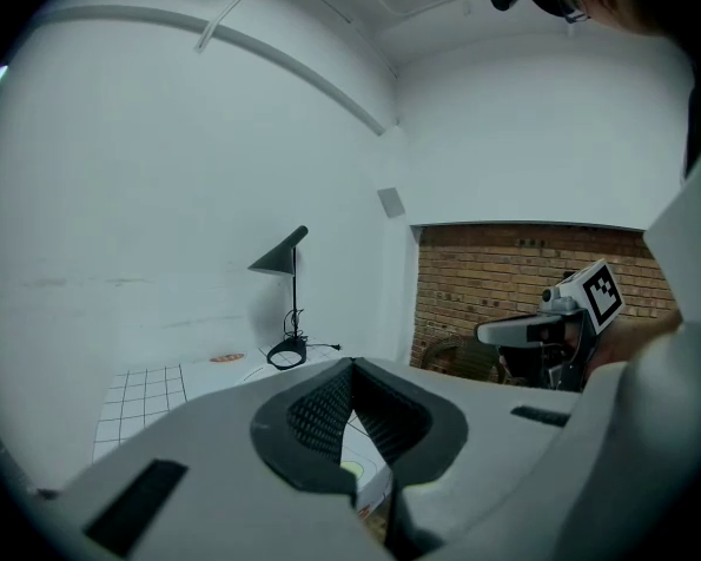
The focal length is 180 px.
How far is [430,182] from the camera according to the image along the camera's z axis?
1085mm

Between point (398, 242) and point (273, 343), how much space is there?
102.9cm

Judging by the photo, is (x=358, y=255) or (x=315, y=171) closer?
(x=315, y=171)

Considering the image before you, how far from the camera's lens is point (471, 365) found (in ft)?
3.284

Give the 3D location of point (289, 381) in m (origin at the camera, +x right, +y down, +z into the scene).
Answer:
(-0.028, 0.046, 0.073)

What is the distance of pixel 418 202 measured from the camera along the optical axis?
116.0 centimetres

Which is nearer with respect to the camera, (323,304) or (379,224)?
(323,304)

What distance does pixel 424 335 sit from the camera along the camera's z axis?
1361mm

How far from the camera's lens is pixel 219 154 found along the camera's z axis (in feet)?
1.543

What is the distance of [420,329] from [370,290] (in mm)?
573

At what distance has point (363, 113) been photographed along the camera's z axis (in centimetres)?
92.1

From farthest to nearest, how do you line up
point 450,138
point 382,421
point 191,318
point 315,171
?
point 450,138
point 315,171
point 191,318
point 382,421

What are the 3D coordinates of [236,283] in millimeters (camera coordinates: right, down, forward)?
(-428, 14, 600)

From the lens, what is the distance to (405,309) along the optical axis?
4.314ft

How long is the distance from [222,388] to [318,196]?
2.858 feet

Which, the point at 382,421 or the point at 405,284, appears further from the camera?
the point at 405,284

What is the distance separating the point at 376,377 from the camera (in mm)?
81

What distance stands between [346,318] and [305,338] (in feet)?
1.163

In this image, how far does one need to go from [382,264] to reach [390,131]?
3.411ft

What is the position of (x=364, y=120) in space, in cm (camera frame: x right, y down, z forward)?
(10.3, -112.0, 98.3)

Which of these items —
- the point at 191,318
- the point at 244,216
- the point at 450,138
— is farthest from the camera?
the point at 450,138

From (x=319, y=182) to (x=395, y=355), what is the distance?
4.237 ft

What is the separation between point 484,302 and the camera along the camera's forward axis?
1.053 metres
